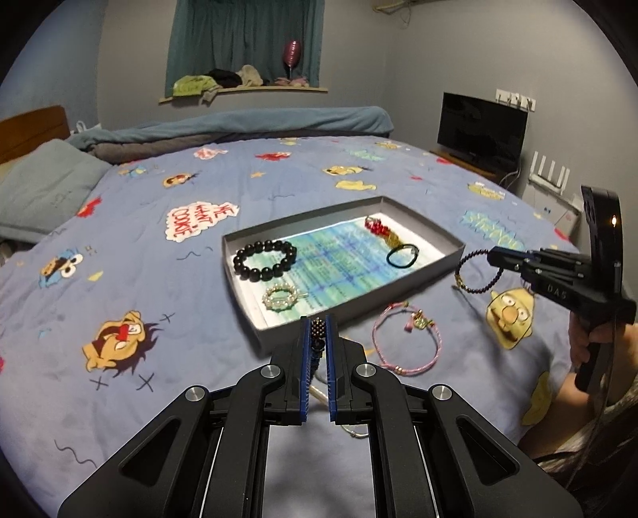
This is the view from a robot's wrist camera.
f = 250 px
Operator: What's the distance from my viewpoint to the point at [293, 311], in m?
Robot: 0.260 metres
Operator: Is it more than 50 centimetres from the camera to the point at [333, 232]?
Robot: no
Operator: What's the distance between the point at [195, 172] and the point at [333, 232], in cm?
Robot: 54.5 centimetres
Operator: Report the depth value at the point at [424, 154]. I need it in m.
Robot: 0.979 metres
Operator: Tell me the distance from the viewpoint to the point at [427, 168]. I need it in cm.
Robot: 77.3 centimetres
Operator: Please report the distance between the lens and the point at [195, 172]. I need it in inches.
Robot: 26.1 inches
